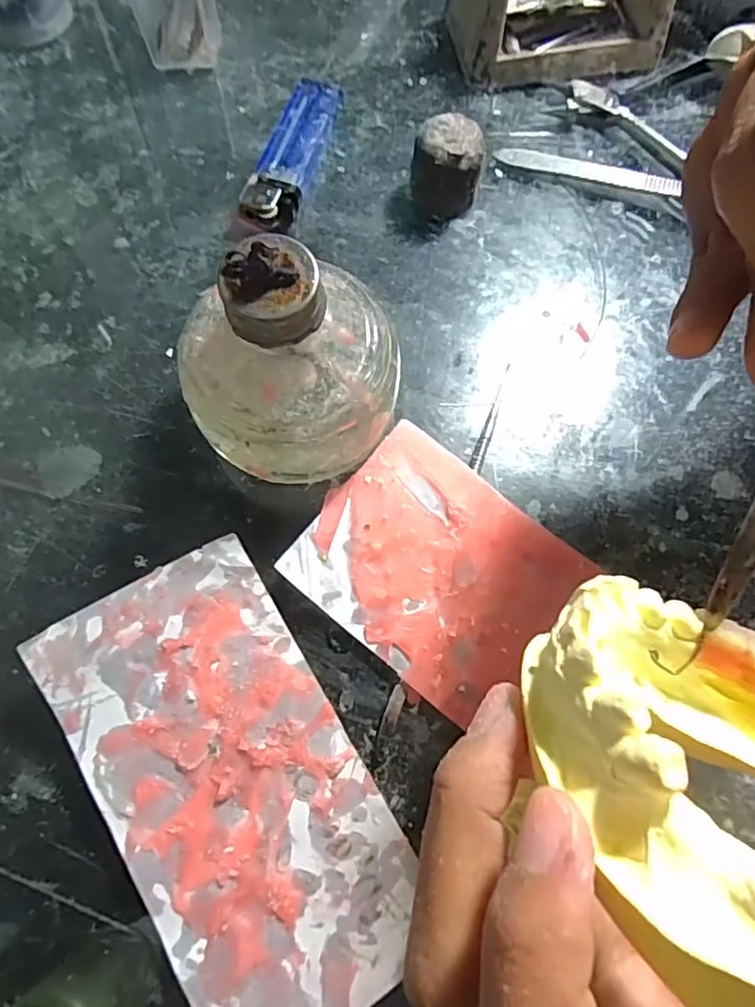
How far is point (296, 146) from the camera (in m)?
0.265
